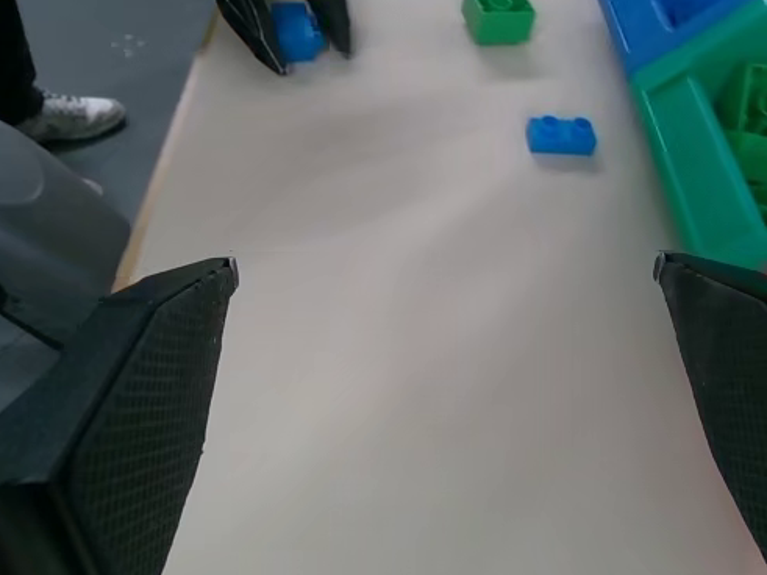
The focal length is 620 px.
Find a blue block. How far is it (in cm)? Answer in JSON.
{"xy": [549, 133], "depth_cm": 29.0}
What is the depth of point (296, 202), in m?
0.260
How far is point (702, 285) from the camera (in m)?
0.089
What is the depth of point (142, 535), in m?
0.066
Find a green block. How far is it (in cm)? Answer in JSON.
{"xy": [497, 8], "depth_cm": 33.7}
